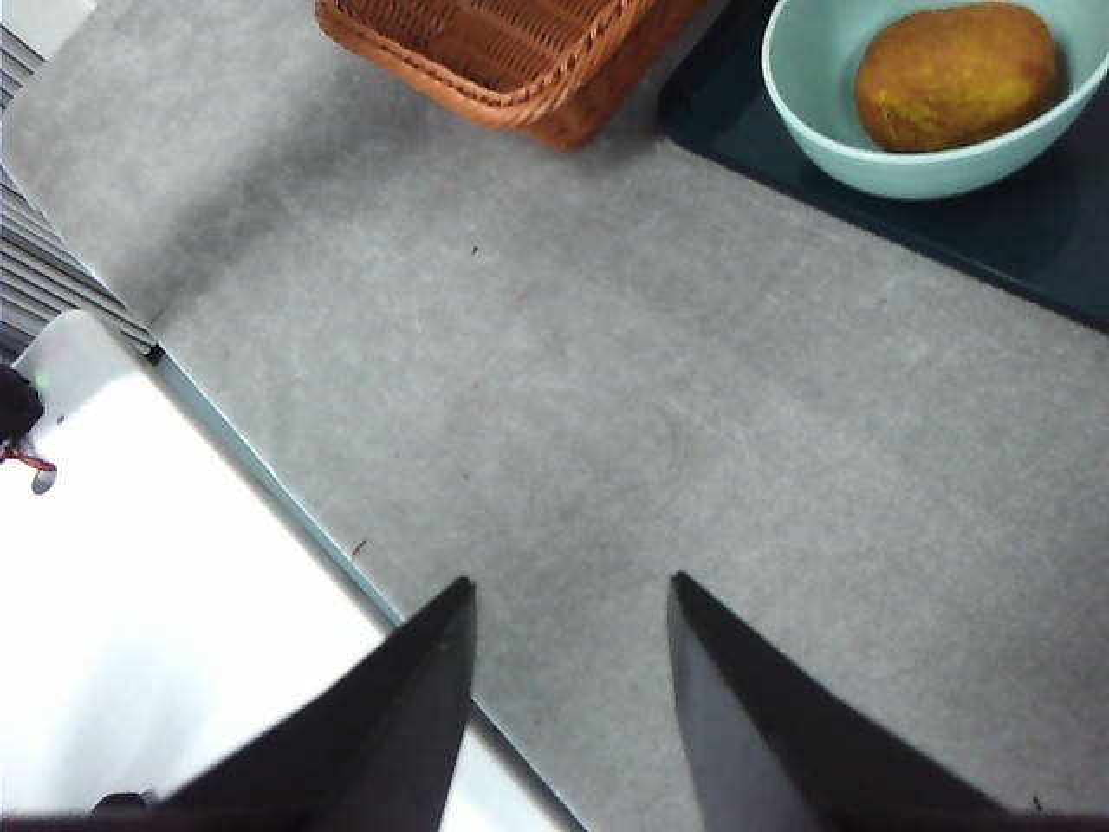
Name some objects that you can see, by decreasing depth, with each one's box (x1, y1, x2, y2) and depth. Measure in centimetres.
brown wicker basket: [315, 0, 702, 149], 33.3 cm
light green bowl: [762, 0, 1109, 199], 32.3 cm
dark tray: [660, 0, 1109, 333], 29.5 cm
brown potato: [854, 2, 1059, 151], 27.8 cm

